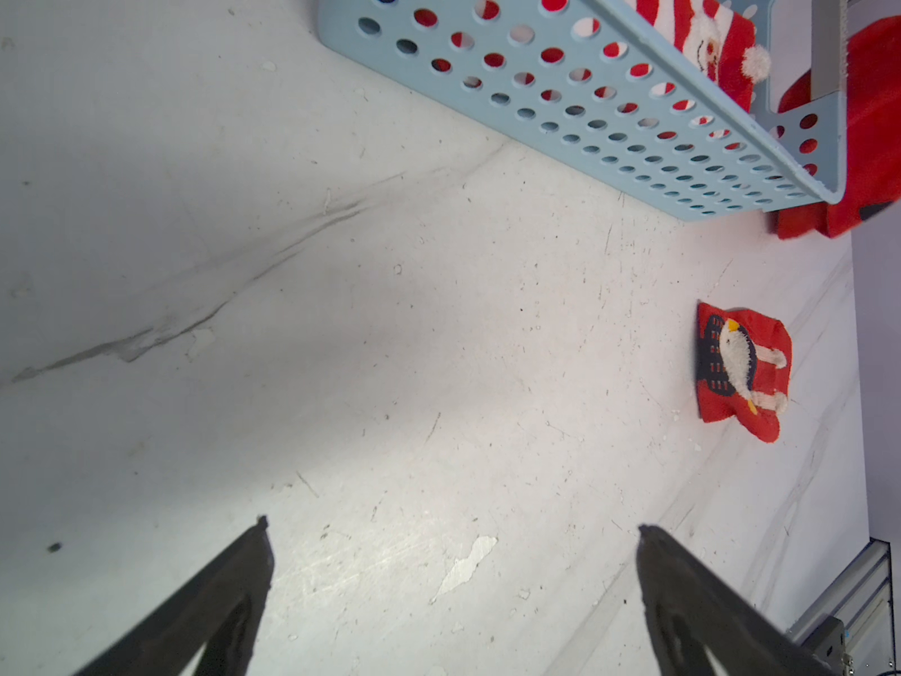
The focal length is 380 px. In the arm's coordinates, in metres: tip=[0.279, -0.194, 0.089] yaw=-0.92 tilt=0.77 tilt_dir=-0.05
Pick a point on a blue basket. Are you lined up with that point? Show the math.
Blue basket: pixel (703, 170)
Going straight down, the gripper lands at: (371, 480)
Gap right in the image: about 0.157 m
Gap up in the image: about 0.138 m
Image right, in the arm's axes = (cos(yaw), sin(yaw)) = (cos(-0.92), sin(-0.92)) = (0.606, -0.796)
Image up, in the arm's axes = (-sin(yaw), cos(yaw)) = (0.796, 0.606)
Move = gap right * image right + gap up * image up = 0.157 * (0.606, -0.796) + 0.138 * (0.796, 0.606) = (0.205, -0.041) m
New position = tip + move = (0.279, -0.194) + (0.205, -0.041) = (0.484, -0.235) m
Length of the move = sqrt(0.205^2 + (-0.041)^2) = 0.209 m
Lined up (within 0.02 m)? 0.209 >= 0.02, so no
